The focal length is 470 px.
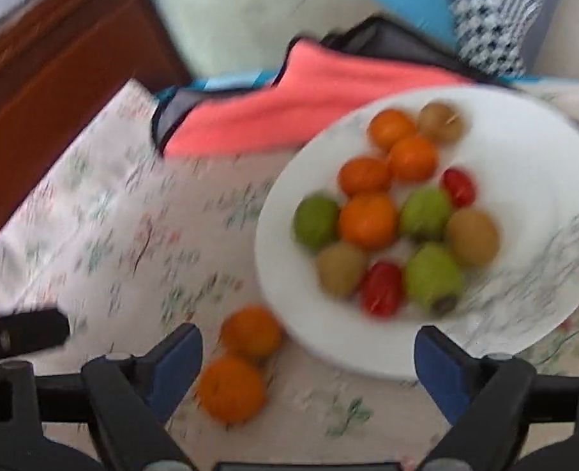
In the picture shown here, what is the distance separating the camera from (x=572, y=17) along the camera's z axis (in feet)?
2.959

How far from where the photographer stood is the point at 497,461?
60mm

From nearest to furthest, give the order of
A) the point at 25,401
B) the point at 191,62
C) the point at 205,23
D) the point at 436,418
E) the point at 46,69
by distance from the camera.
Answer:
the point at 25,401 → the point at 436,418 → the point at 46,69 → the point at 205,23 → the point at 191,62

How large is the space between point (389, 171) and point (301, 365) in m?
0.117

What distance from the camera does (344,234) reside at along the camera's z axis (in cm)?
25.2

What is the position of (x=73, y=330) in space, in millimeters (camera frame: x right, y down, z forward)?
(-154, 68, 309)

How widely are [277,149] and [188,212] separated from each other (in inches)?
3.29

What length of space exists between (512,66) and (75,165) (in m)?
0.473

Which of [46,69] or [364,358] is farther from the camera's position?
[46,69]

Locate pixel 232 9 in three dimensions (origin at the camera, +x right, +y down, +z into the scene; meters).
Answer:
(-0.059, -0.225, 0.437)

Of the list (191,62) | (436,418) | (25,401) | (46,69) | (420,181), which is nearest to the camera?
(25,401)

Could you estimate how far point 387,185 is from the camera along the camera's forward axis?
26.4cm

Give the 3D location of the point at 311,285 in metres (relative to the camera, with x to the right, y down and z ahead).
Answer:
(0.012, 0.026, 0.252)

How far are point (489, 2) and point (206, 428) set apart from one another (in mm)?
435

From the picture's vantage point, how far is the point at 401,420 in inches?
7.69

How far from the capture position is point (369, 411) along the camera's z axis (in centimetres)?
20.3

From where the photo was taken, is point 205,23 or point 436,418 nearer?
point 436,418

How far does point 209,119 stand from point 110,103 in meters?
0.154

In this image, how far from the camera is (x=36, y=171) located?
0.406 meters

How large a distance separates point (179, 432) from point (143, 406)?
6.94 inches

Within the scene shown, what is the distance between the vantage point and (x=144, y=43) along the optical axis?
48.1 cm

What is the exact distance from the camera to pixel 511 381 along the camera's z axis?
0.080 meters

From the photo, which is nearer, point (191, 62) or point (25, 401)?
point (25, 401)
